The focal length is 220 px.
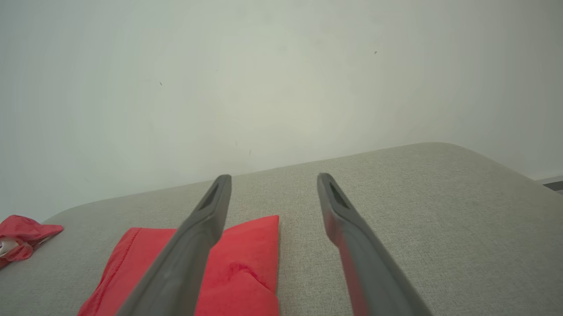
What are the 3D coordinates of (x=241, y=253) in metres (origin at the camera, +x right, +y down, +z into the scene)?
(-0.044, 0.088, 0.234)

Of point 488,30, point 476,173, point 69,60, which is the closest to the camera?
point 476,173

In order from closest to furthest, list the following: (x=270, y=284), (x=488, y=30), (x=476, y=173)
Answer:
(x=270, y=284) → (x=476, y=173) → (x=488, y=30)

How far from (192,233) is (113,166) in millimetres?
810

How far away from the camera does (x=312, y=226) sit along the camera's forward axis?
11.38 inches

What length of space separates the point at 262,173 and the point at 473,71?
0.602m

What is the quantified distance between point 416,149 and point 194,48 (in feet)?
1.929

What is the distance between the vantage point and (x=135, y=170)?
2.275ft

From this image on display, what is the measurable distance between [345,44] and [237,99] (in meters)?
0.311

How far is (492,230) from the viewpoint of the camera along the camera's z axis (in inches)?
9.18

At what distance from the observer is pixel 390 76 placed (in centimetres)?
54.9

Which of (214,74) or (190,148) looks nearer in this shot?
(214,74)

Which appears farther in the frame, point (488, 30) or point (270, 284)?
point (488, 30)

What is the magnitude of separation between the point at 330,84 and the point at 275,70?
0.493ft

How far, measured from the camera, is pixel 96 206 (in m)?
0.523

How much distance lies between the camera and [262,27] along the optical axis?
51.8 centimetres

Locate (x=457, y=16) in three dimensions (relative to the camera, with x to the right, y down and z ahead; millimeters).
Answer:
(420, -377, 485)

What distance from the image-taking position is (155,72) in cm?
56.9

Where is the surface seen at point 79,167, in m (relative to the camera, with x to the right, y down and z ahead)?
(-0.685, -0.019, 0.700)

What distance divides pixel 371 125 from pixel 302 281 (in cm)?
51.0

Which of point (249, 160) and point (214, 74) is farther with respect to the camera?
point (249, 160)

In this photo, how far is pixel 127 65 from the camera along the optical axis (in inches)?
22.24

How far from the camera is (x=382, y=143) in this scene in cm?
62.2
